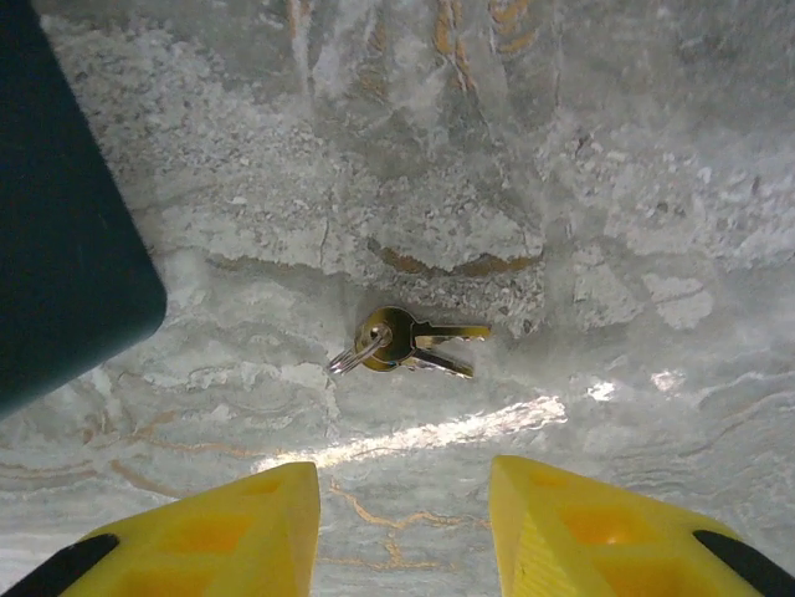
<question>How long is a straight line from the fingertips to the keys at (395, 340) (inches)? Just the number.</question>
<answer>1.4</answer>
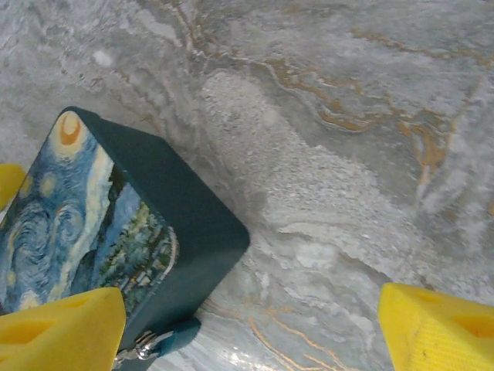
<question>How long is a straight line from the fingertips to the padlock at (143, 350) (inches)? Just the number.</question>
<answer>4.8</answer>
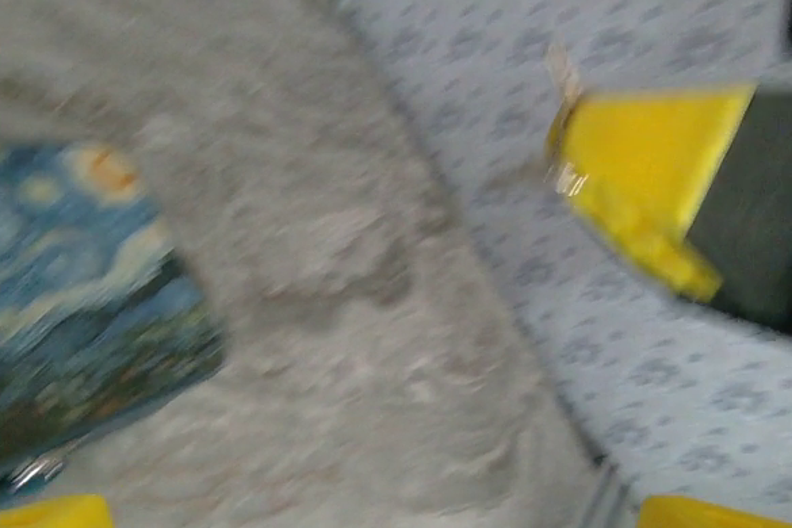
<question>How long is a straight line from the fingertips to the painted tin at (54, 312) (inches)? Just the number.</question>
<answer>7.0</answer>
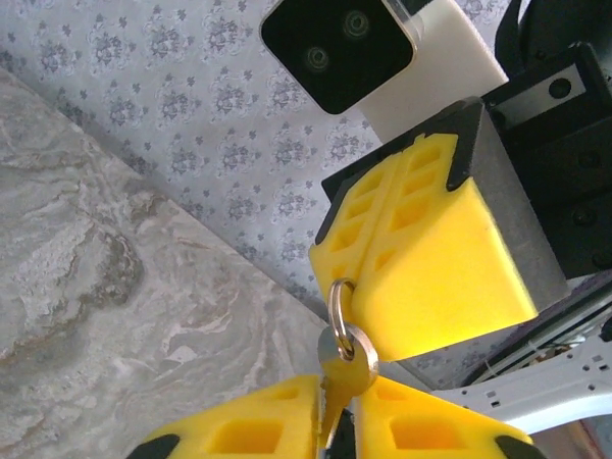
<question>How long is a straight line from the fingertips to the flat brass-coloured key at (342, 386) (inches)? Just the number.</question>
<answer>0.4</answer>
